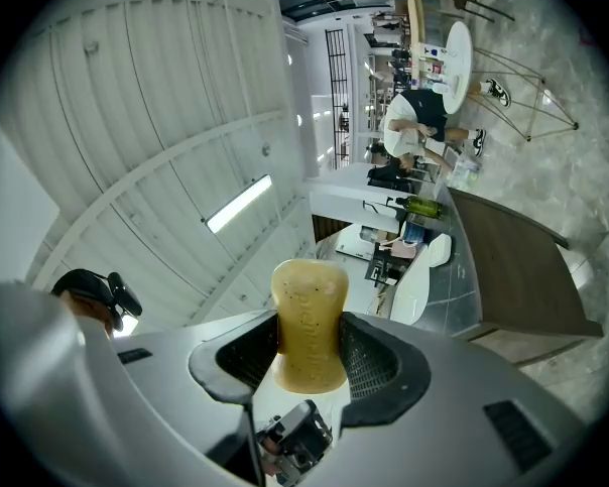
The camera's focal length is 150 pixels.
Farther one, pixel (347, 248) or pixel (256, 267)? -> pixel (347, 248)
How far away does pixel (407, 231) sit from the point where this was shot, in meters? Digits only. -> 0.49
Let me know the depth of pixel (392, 197). I need it in meters. Digits only. -> 2.33
hey which is further back, pixel (195, 158) or pixel (215, 278) -> pixel (215, 278)
From this vantage point, how far off is pixel (356, 190), in meters? Digits only. -> 2.60
How much is the distance from pixel (256, 267) to pixel (392, 197), in meters? Digits only. -> 2.84
